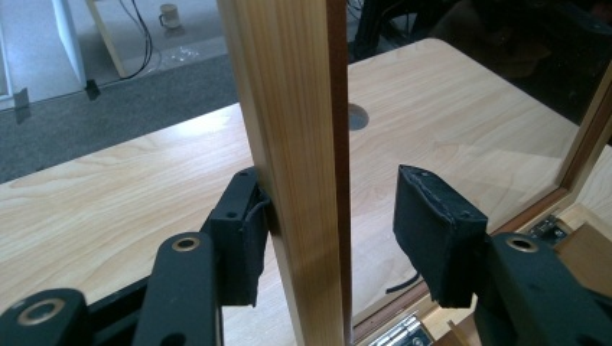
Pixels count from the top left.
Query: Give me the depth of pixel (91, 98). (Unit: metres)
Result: 1.310 metres.
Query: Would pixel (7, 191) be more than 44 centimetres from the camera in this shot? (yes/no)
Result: No.
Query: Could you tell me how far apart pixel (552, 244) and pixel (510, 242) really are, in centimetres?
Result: 19.2 centimetres.
